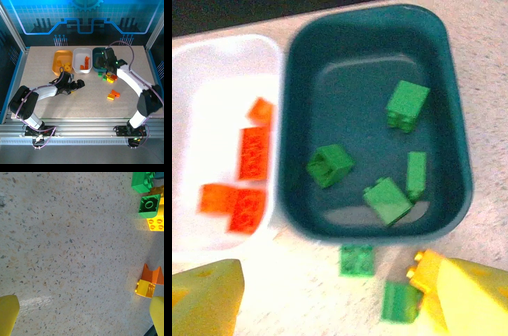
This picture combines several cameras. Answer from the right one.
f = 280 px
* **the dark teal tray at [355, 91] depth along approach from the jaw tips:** 27.2 cm.
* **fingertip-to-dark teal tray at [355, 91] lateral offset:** 2.2 cm to the right.
